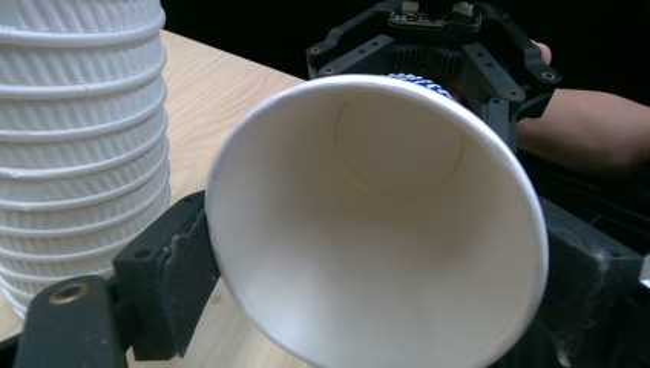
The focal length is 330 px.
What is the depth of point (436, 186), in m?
0.115
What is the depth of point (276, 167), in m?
0.092
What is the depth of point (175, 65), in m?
0.451
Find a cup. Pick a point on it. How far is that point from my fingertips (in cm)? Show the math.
Where the fingertips would meet: pixel (353, 206), depth ≈ 11.4 cm
Cup: pixel (376, 220), depth ≈ 11.7 cm
Forward = object depth − fingertip depth = 11.7 − 11.4 = 0.3 cm
Right of the fingertips ≈ 0.8 cm
Down from the fingertips ≈ 0.5 cm
Distance = √(forward² + right² + down²) = √(0.3² + 0.8² + 0.5²) = 1.0 cm
